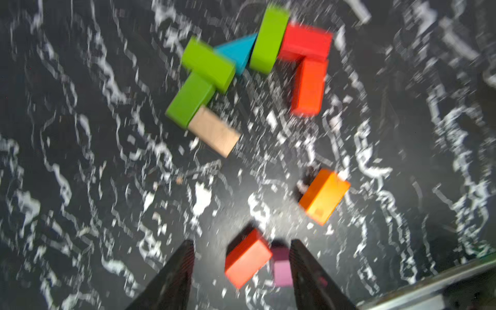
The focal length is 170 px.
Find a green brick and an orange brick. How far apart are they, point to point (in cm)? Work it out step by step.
Green brick: at (195, 94), depth: about 20.8 cm
Orange brick: at (328, 188), depth: about 21.7 cm
Offset in the image plane: about 19.6 cm
Depth offset = 21.7 - 20.8 = 0.9 cm
Straight-line distance = sqrt(offset in the image plane^2 + depth offset^2) = sqrt(19.6^2 + 0.9^2) = 19.6 cm
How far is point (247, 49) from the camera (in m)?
0.21
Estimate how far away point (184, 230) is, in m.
0.24
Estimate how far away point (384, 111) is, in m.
0.25
